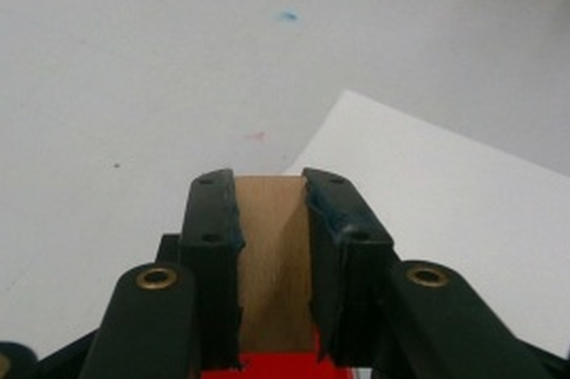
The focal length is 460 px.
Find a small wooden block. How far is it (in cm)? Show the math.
Position in the image: (272, 259)
Edges: (271, 176), (277, 349)
Size in the image = sqrt((277 - 271)^2 + (349 - 176)^2) = 173 px
True size: about 3.8 cm
Depth = focal length * true size / size in the image = 460 * 3.8 / 173 = 10.1 cm
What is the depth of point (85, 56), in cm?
29.9
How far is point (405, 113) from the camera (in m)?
0.25
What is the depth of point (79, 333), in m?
0.22
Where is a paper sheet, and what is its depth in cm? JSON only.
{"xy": [482, 212], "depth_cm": 22.0}
